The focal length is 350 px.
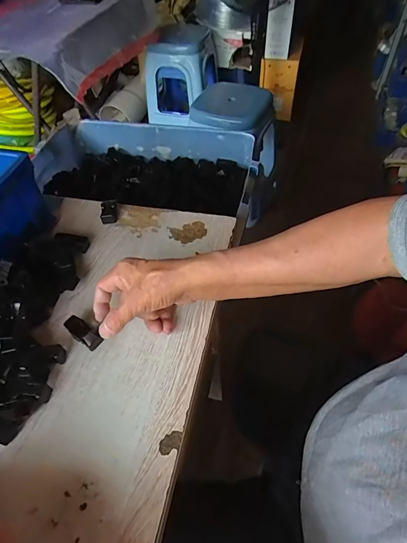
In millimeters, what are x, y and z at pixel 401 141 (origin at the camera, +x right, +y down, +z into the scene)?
(983, -645, 1715)

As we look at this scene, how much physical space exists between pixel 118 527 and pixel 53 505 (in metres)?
0.068

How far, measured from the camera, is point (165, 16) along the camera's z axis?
1778mm

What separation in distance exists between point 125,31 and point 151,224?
1.239 meters

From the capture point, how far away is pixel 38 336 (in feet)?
1.469

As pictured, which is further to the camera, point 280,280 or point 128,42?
point 128,42

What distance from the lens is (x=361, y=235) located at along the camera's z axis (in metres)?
0.337

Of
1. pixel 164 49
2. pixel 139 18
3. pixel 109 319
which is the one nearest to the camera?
pixel 109 319

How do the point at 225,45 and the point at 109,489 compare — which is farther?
the point at 225,45

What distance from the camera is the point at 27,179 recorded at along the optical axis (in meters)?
0.487

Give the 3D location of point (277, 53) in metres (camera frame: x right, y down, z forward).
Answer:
(0.375, -1.103, 1.756)

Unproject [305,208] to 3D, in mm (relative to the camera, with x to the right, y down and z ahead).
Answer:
(557, -342, 1883)

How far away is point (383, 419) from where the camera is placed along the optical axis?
1.049ft

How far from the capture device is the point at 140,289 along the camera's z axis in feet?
1.252

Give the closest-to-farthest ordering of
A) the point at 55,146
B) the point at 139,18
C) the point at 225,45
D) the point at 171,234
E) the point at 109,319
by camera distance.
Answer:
the point at 109,319 → the point at 171,234 → the point at 55,146 → the point at 139,18 → the point at 225,45

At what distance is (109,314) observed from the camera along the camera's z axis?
0.397 m

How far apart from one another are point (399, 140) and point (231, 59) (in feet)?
3.126

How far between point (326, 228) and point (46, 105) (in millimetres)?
1909

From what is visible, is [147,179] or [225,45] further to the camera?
[225,45]

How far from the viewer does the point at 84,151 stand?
0.926 meters

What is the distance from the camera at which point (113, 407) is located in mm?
387

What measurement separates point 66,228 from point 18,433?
1.033ft

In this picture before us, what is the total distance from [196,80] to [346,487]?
1755 mm
